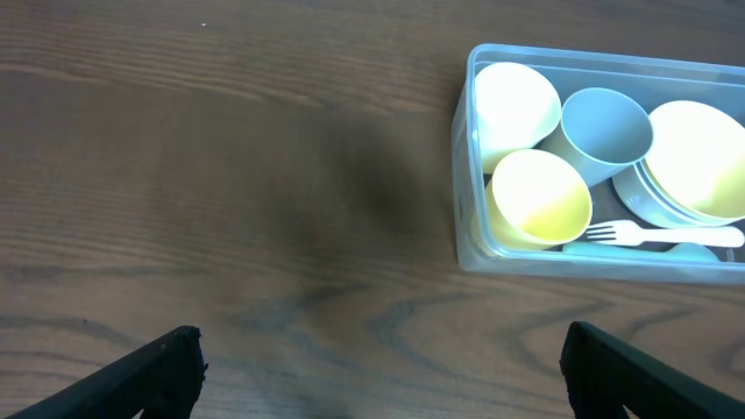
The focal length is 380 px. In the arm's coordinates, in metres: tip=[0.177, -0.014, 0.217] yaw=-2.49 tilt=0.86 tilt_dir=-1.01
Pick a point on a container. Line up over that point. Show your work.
Container: pixel (655, 80)
Going straight down, the gripper lands at: (343, 360)
Error right in the picture ≈ 0.270 m
Error up in the picture ≈ 0.237 m
Picture right, in the arm's axes = (cos(yaw), sin(yaw)) = (cos(-2.49), sin(-2.49)) = (-0.795, -0.606)
Picture up, in the arm's axes = (-sin(yaw), cos(yaw)) = (0.606, -0.795)
Move = error right × picture right + error up × picture up = 0.270 × (-0.795, -0.606) + 0.237 × (0.606, -0.795) = (-0.071, -0.352) m
Target = tip + move = (0.177, -0.014) + (-0.071, -0.352) = (0.106, -0.366) m
Length of the move = √((-0.071)² + (-0.352)²) = 0.359 m
Lined up to begin with (within 0.02 m)? 0.359 ≥ 0.02, so no
